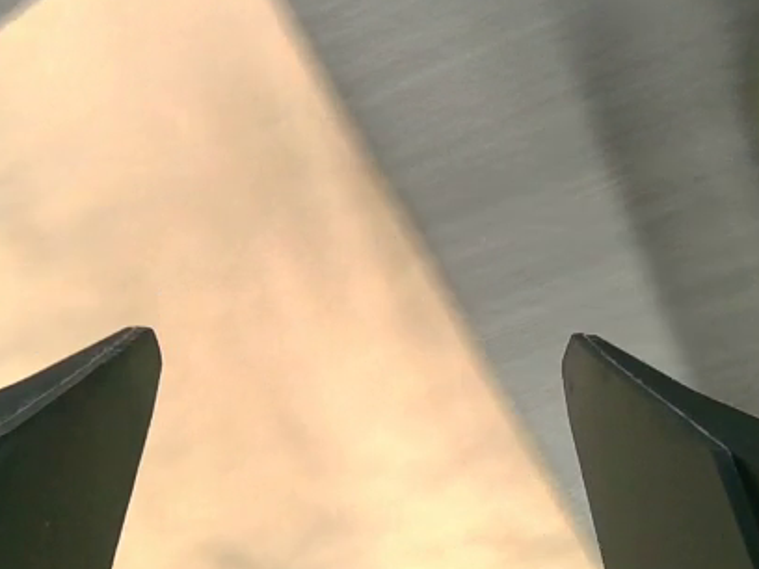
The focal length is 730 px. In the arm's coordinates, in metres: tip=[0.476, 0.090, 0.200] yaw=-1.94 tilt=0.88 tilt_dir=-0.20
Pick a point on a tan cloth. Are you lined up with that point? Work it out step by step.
Tan cloth: pixel (348, 543)
Spot straight below the gripper: (439, 300)
Offset right in the picture ≈ -0.041 m
Offset up in the picture ≈ -0.115 m
Picture right, in the arm's axes = (cos(yaw), sin(yaw)) = (cos(-1.94), sin(-1.94)) = (-0.361, -0.933)
Picture up, in the arm's axes = (-sin(yaw), cos(yaw)) = (0.933, -0.361)
Move = offset right * picture right + offset up * picture up = -0.041 * (-0.361, -0.933) + (-0.115) * (0.933, -0.361) = (-0.092, 0.080) m
Goal = tip + move = (0.476, 0.090) + (-0.092, 0.080) = (0.384, 0.170) m
Distance to move = sqrt((-0.092)^2 + 0.080^2) = 0.122 m
Lined up (within 0.02 m)? 0.122 >= 0.02, so no
